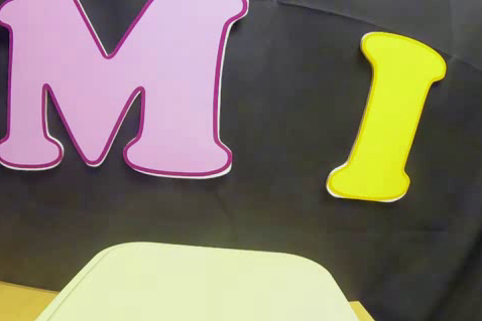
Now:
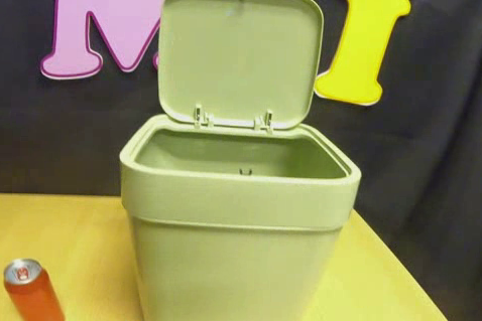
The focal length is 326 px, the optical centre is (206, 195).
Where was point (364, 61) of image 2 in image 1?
[390, 146]
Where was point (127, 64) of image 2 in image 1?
[92, 157]
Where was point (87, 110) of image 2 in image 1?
[51, 207]
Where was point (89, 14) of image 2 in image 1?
[46, 88]
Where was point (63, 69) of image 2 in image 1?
[19, 158]
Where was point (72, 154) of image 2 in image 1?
[40, 251]
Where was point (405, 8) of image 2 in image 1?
[440, 70]
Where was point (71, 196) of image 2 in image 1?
[42, 292]
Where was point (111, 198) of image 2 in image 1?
hidden
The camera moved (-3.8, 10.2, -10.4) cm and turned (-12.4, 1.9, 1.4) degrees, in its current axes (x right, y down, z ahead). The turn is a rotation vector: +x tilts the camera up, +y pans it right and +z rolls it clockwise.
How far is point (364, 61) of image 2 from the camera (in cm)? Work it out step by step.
In image 1: (390, 146)
Lens distortion: too large to triangulate
Estimated depth ~ 50.8 cm
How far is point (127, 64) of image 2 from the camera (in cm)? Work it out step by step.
In image 1: (92, 157)
Lens distortion: too large to triangulate
Estimated depth ~ 49.3 cm
